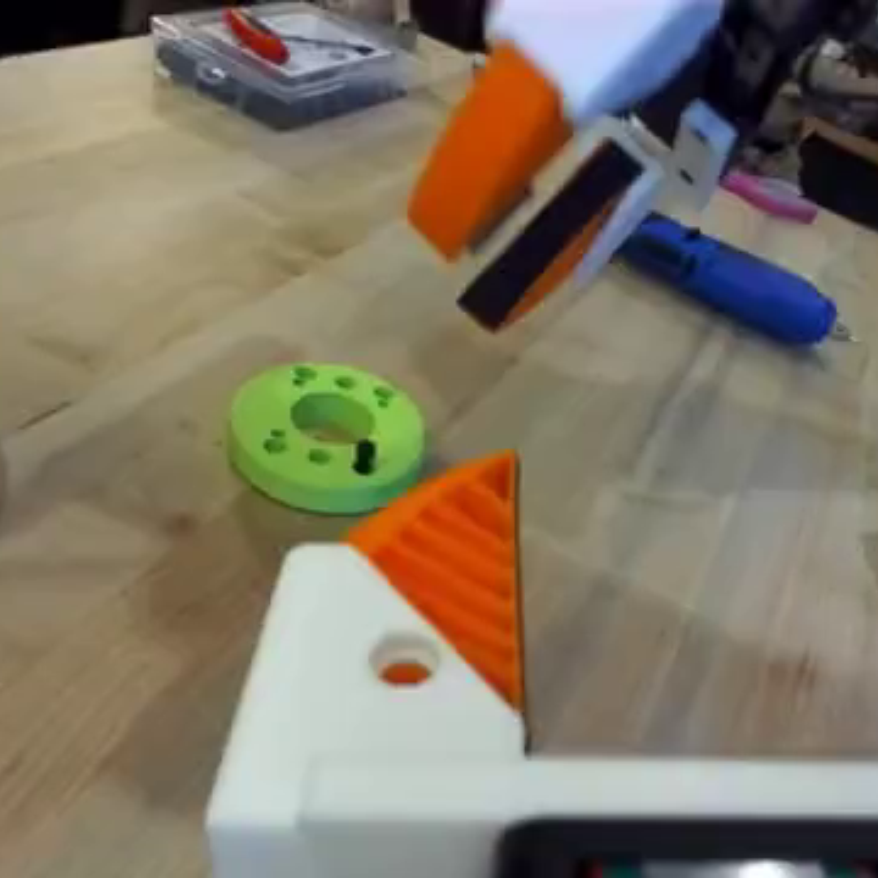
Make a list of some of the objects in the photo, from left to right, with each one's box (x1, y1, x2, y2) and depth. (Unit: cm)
clear plastic box: [151, 2, 407, 129]; 71.9 cm
red tool: [224, 7, 290, 63]; 68.1 cm
green plastic disc: [229, 363, 424, 515]; 41.3 cm
blue screwdriver: [617, 212, 854, 346]; 61.3 cm
pink plastic object: [722, 171, 819, 224]; 85.1 cm

